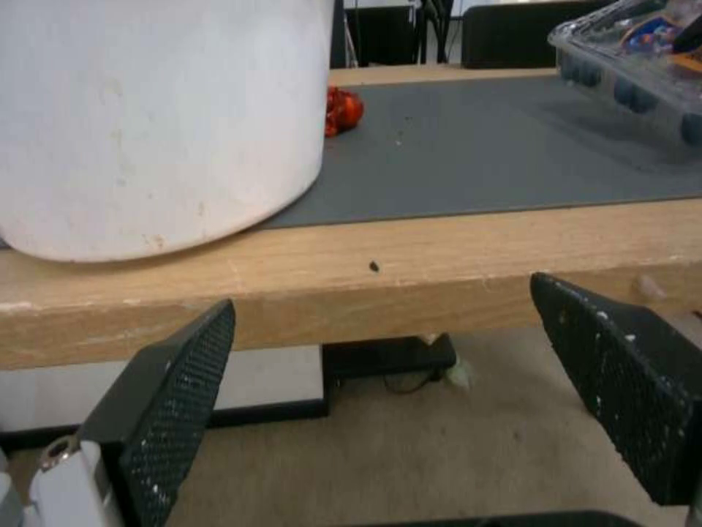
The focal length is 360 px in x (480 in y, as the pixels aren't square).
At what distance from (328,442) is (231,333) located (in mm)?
1029

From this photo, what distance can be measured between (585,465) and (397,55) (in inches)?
84.98

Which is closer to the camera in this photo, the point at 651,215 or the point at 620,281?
the point at 620,281

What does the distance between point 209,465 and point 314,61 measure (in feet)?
3.508

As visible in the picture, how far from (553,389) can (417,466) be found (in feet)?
1.734

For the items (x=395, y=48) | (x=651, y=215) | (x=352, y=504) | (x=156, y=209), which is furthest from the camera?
(x=395, y=48)

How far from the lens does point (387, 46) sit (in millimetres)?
2475

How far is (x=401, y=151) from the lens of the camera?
0.921 feet

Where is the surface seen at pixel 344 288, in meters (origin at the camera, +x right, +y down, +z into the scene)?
(-0.003, 0.007, 0.150)

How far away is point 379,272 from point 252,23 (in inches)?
3.60

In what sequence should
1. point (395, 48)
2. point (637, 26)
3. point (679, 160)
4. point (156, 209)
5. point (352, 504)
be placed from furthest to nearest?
point (395, 48), point (352, 504), point (637, 26), point (679, 160), point (156, 209)

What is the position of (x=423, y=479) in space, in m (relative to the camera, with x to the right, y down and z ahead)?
(0.200, 0.445, 0.986)

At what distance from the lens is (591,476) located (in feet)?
3.207

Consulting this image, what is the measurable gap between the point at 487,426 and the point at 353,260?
1.082 m

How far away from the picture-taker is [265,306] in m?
0.150

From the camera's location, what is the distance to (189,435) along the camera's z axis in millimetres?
87

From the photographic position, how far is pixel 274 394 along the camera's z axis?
3.619 feet

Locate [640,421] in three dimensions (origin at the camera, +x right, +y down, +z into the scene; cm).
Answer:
(6.3, 2.5, 7.7)

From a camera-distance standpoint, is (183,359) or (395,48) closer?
(183,359)

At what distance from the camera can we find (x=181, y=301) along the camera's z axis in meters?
0.147

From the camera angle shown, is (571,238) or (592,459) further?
(592,459)

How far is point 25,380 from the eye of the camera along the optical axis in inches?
38.76

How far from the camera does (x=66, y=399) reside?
1024 millimetres
